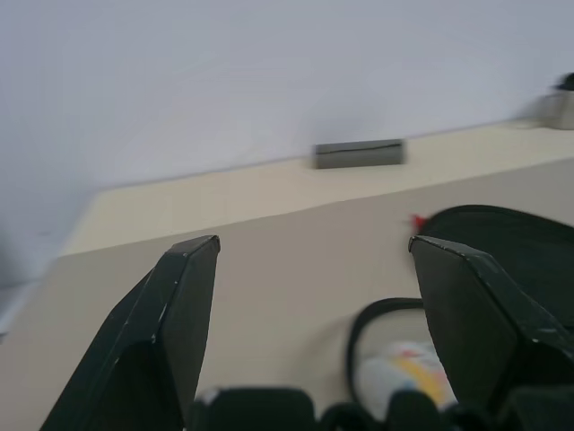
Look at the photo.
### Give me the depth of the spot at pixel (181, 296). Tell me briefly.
Approximately 2.7 inches.

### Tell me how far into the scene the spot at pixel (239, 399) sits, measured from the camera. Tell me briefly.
2.1 inches.

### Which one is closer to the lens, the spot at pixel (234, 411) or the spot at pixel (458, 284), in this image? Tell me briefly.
Pretty sure it's the spot at pixel (234, 411).

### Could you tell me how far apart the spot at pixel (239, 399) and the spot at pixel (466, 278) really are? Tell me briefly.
Looks like 2.1 inches.

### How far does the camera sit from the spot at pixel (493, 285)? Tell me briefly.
The depth is 2.7 inches.

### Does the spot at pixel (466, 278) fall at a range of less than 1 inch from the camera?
nope

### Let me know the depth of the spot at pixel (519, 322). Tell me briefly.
Its depth is about 2.4 inches.

